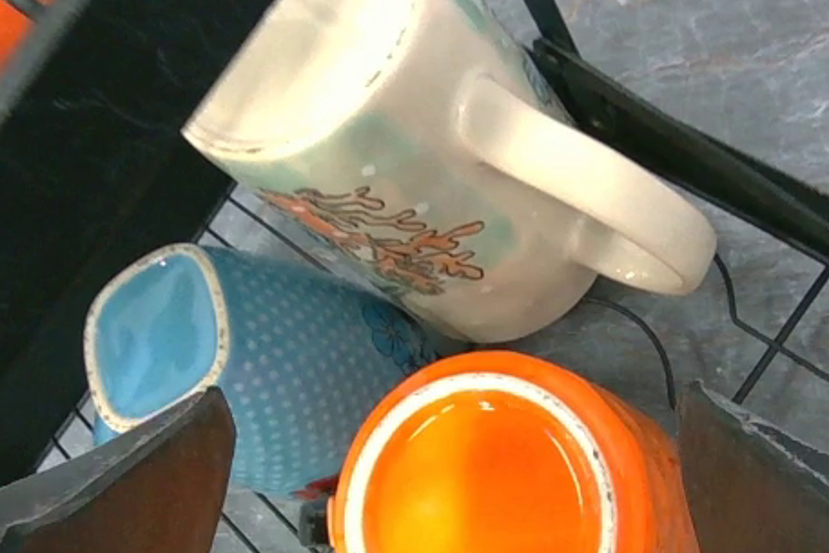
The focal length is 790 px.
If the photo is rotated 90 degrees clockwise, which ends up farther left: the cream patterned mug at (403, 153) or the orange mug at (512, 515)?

the orange mug

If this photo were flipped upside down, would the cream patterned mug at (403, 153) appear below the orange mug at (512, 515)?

yes

